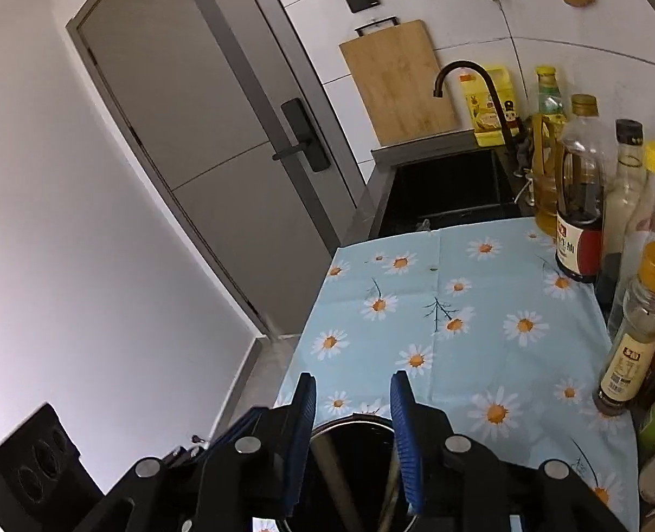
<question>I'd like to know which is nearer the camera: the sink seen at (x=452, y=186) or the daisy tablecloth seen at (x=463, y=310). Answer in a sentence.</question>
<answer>That would be the daisy tablecloth.</answer>
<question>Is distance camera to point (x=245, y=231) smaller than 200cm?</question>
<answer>yep</answer>
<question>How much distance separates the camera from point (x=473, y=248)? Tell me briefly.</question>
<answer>About 54.1cm from the camera.</answer>
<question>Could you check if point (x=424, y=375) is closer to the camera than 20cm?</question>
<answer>nope</answer>
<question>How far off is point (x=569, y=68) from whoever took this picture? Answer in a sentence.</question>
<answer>I'd say 57.7cm.</answer>
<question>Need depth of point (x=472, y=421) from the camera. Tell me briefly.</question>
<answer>Maybe 31.3cm.</answer>
